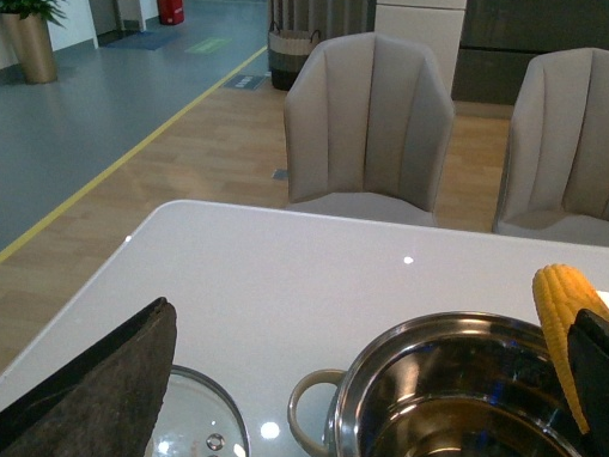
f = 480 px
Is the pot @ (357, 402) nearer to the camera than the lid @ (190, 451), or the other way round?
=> the pot
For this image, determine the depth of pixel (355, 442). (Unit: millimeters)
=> 332 millimeters
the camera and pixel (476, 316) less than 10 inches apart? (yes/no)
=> no
